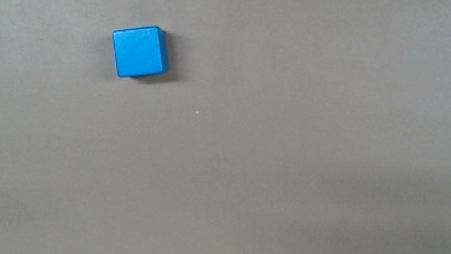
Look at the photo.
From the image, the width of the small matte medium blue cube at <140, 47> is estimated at 5.6 cm.
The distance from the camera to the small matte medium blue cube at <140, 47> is 49.4 cm.
